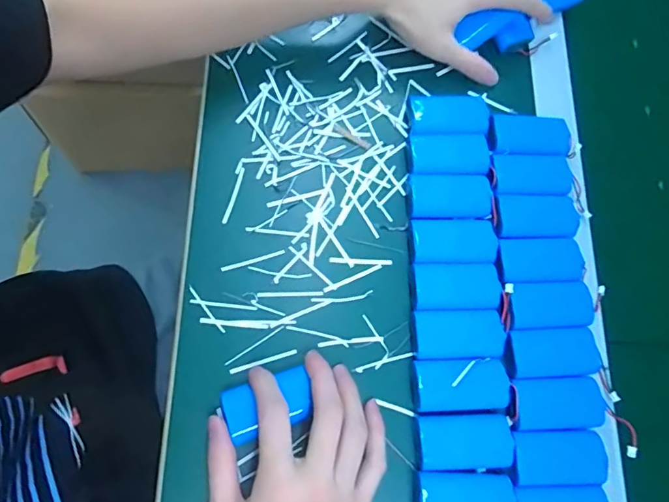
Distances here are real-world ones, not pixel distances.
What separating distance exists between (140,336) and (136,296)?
0.050m

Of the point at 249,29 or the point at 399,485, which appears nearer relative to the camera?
the point at 399,485

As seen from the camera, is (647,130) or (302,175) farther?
(647,130)

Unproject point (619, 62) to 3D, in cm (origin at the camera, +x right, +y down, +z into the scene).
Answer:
(28.6, -18.9, 50.1)

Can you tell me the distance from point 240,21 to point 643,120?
0.392m

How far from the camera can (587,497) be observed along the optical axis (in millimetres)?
357

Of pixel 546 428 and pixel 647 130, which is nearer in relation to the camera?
pixel 546 428

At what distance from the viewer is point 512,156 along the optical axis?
426 mm

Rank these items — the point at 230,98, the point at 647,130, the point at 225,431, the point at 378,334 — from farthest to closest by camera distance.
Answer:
the point at 647,130
the point at 230,98
the point at 378,334
the point at 225,431

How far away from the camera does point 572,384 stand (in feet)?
1.242

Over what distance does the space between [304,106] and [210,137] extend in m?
0.085

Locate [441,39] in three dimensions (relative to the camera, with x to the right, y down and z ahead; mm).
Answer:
(93, -183, 433)

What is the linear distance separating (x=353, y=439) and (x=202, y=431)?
109 mm

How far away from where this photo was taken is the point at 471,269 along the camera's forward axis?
0.394 m

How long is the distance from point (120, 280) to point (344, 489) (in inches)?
13.64

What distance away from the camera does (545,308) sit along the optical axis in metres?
0.393

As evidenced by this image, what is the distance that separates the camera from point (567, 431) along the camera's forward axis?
37.0cm

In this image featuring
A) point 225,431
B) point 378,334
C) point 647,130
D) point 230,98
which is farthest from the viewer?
point 647,130

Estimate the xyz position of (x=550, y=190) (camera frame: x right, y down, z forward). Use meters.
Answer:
(0.183, -0.051, 0.423)

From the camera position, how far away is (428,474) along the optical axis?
0.351m

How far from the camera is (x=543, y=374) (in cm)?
37.9

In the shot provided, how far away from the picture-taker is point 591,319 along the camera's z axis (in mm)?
396

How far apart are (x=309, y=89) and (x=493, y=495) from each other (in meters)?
0.353
